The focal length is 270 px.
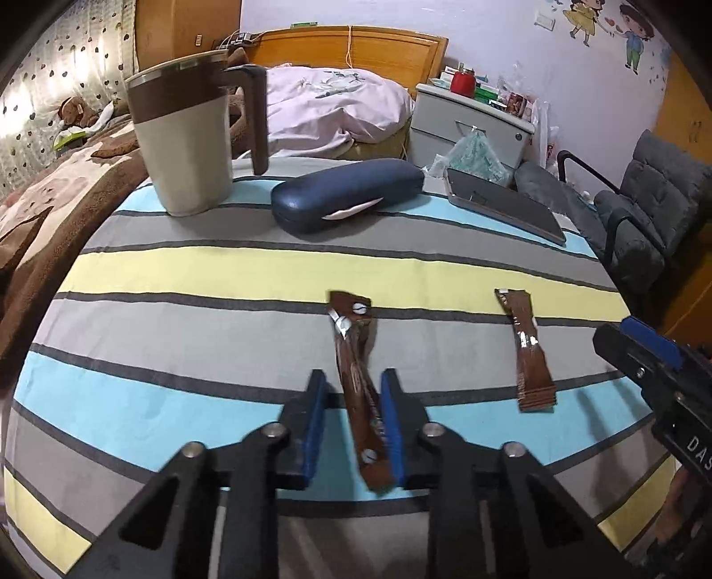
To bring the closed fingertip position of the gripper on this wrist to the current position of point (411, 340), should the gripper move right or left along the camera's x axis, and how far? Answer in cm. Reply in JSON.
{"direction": "right", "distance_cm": 3.2}

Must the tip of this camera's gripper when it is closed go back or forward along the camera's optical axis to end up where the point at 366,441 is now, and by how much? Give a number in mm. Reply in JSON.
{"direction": "back", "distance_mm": 26}

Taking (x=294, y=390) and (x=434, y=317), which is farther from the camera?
(x=434, y=317)

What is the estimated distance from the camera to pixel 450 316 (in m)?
0.159

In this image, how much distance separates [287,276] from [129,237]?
0.156m

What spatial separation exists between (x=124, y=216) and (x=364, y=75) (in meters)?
0.909

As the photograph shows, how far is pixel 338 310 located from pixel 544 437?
0.451 feet

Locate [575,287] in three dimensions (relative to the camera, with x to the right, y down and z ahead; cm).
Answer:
(21.4, -1.9, 19.9)

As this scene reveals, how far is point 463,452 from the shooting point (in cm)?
6.7

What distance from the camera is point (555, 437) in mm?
113

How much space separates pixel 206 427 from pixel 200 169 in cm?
18.1

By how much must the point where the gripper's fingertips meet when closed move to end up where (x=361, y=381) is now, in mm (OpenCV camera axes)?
(4, -2, -11)

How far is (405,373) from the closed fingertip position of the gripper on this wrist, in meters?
0.027

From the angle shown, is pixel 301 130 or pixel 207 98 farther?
pixel 301 130

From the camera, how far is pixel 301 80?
714 mm

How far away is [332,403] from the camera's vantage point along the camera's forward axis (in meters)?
0.119

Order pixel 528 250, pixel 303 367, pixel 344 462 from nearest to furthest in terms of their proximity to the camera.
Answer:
1. pixel 344 462
2. pixel 303 367
3. pixel 528 250

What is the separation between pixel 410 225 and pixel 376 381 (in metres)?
0.137

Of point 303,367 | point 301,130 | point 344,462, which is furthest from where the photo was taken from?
point 301,130

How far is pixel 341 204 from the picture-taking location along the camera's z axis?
189 mm

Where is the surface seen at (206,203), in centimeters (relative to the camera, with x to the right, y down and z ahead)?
(-12.2, -8.7, 19.5)

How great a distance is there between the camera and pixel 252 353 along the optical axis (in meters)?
0.129

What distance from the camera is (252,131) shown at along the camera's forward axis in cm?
15.9

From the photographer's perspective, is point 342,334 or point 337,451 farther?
point 342,334

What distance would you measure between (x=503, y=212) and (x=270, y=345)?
0.851 ft

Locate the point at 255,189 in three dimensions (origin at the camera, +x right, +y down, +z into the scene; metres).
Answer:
(-0.088, -0.107, 0.222)

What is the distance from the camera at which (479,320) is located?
0.160 meters
